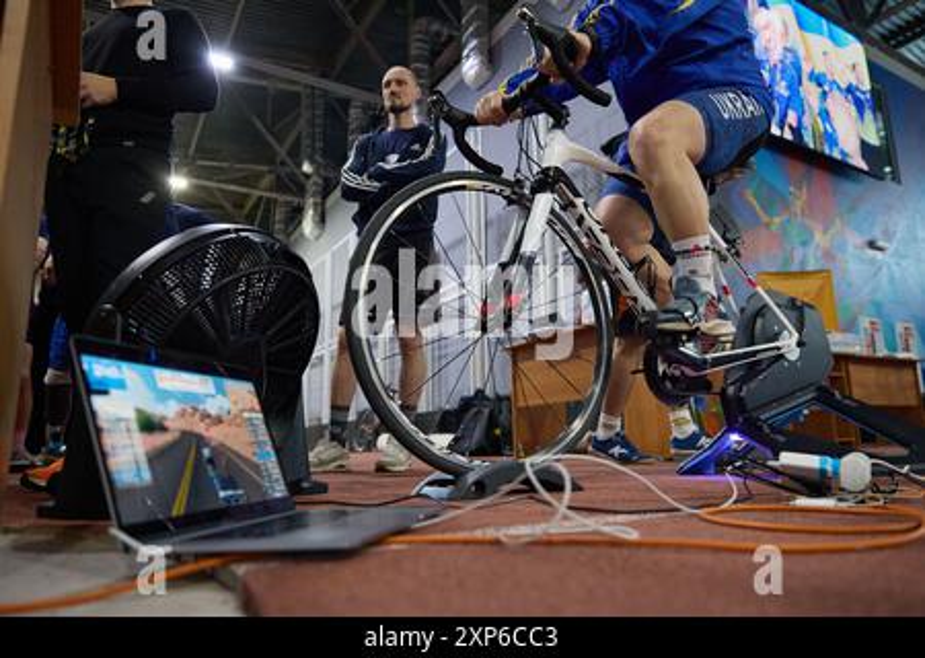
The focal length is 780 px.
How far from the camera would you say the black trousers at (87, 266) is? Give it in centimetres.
~188.4 cm

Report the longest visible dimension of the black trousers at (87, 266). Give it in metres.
~0.886 m

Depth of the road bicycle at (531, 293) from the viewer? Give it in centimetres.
~199.7 cm

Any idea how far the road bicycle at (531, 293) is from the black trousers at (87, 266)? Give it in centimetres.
~108.6 cm

